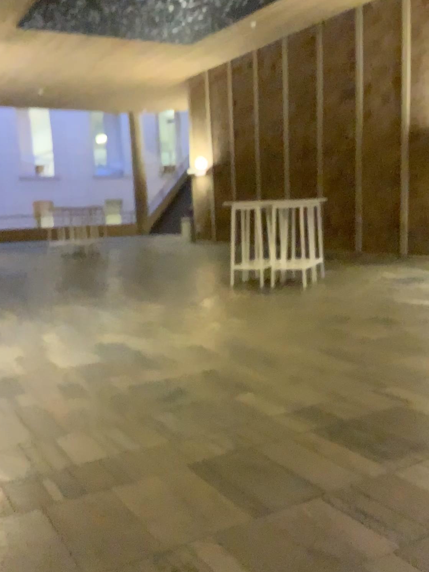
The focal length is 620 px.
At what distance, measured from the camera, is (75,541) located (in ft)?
7.31

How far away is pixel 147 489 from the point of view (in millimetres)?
2614

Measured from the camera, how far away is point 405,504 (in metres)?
2.38

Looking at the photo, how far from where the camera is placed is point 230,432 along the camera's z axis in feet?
10.6

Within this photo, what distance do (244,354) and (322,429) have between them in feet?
5.27

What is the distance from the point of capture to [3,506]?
2.52 meters

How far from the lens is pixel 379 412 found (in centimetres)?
340

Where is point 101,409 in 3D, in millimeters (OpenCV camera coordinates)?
(-680, 744, 3703)

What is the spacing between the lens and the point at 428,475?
8.58 feet

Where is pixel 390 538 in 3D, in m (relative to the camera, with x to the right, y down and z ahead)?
(0.63, 0.90, 2.14)

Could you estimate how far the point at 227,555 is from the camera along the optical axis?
208cm

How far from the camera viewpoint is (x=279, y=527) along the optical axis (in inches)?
88.9

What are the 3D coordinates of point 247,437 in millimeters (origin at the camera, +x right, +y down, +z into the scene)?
(170, 784, 3146)
